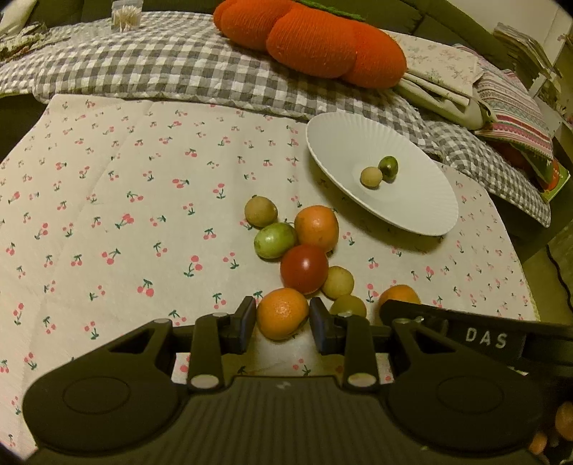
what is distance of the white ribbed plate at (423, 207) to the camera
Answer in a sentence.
The z-distance from the camera to the white ribbed plate at (423, 207) is 29.6 cm.
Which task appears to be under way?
Moving small fruits into a dish
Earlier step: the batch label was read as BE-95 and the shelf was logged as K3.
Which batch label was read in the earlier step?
BE-95
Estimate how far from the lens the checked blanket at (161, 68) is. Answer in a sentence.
The checked blanket at (161, 68) sits 29.1 cm from the camera.
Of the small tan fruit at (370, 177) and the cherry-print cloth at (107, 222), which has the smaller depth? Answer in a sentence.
Of the small tan fruit at (370, 177) and the cherry-print cloth at (107, 222), the lower depth value goes to the cherry-print cloth.
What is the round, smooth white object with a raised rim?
It is a white plate or shallow bowl.
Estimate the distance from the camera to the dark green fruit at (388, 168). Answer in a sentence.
From the lens, the dark green fruit at (388, 168) is about 31.3 cm away.
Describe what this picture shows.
A black gripper reaches over small round red, orange and green fruits on a patterned cloth, beside a white dish holding two small green fruits.
